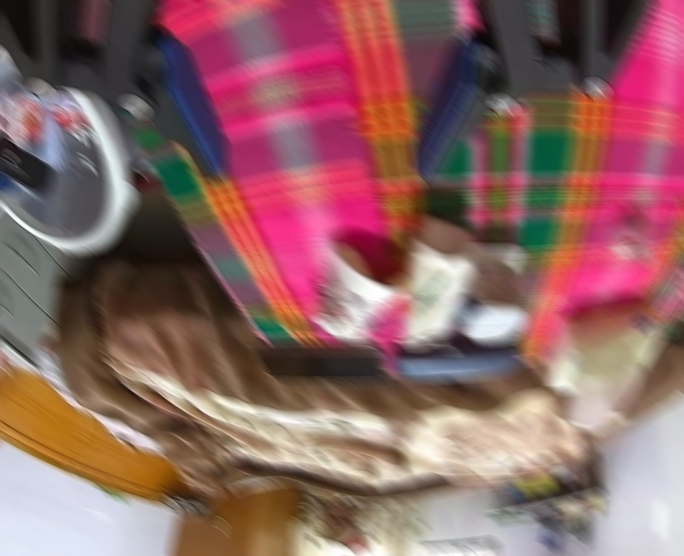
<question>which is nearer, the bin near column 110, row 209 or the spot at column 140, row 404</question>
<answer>The bin near column 110, row 209.</answer>
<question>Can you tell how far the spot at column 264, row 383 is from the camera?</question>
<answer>63.2 centimeters.</answer>
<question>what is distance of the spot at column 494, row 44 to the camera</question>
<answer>5.6 centimeters.</answer>
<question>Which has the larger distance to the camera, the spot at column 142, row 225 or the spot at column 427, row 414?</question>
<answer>The spot at column 142, row 225.</answer>
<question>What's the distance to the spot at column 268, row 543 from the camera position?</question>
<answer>162.8 centimeters.</answer>
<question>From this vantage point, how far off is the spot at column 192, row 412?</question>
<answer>87.2 centimeters.</answer>
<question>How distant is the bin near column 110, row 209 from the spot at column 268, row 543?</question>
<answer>219.1 centimeters.</answer>
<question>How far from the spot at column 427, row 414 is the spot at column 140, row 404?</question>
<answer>74.8 centimeters.</answer>
